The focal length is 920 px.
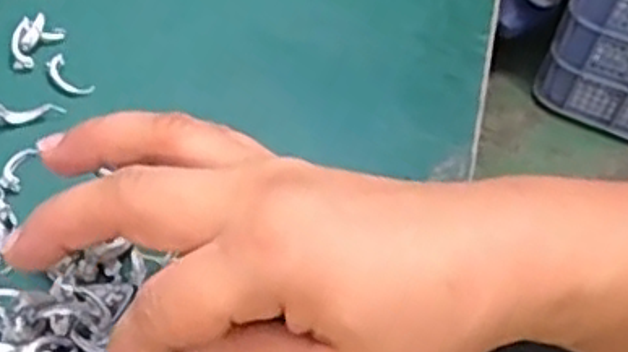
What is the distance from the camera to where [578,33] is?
1.24 m

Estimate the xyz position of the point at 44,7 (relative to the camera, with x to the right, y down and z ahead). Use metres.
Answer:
(-0.116, -0.073, 0.385)

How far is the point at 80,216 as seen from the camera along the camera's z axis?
0.26 meters

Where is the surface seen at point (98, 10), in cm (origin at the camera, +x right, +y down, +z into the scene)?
(-9.4, -7.2, 39.0)

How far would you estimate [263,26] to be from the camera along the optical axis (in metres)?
0.39

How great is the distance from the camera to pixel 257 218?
0.24 meters

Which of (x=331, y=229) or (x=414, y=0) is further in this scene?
(x=414, y=0)

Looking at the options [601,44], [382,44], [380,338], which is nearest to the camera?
[380,338]

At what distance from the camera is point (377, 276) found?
23.9 centimetres

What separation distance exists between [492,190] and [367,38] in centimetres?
13.7

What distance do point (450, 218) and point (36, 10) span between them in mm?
216

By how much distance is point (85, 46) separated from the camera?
376 mm

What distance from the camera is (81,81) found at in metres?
0.36

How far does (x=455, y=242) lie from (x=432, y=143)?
112 millimetres

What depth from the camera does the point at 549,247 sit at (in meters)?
0.26

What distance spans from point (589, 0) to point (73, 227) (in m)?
1.05

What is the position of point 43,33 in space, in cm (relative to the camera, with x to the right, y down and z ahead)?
(-11.3, -5.9, 37.2)

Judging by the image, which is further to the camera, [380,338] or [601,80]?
[601,80]

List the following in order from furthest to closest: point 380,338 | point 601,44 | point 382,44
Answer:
point 601,44
point 382,44
point 380,338

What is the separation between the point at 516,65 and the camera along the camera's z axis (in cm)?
136.1

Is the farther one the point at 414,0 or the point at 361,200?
the point at 414,0

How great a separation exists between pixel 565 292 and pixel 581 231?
0.02 m
